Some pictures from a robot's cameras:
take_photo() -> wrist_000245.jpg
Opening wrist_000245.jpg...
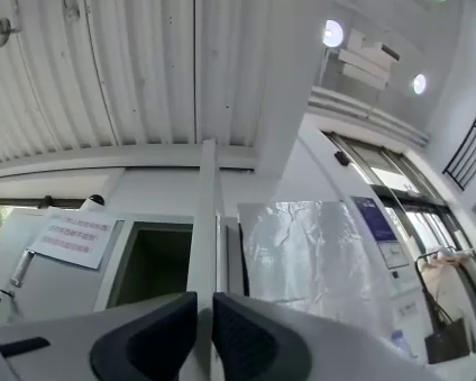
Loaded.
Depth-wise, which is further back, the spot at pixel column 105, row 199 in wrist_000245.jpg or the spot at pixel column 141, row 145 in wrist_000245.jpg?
the spot at pixel column 141, row 145 in wrist_000245.jpg
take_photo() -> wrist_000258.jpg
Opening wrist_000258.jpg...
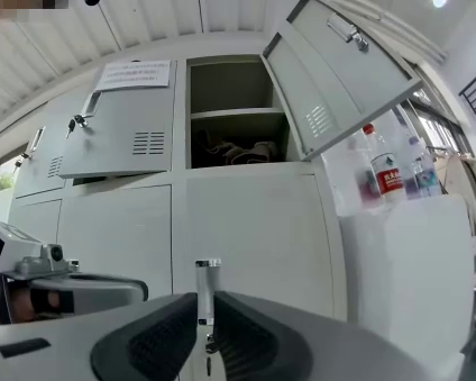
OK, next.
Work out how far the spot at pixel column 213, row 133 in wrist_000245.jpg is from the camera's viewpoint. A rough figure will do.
1.4 m
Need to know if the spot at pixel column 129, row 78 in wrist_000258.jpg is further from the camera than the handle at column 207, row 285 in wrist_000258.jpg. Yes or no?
yes
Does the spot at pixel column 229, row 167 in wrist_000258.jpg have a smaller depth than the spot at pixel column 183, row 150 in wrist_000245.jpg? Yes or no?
yes
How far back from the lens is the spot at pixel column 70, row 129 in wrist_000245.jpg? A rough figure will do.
1.1 m
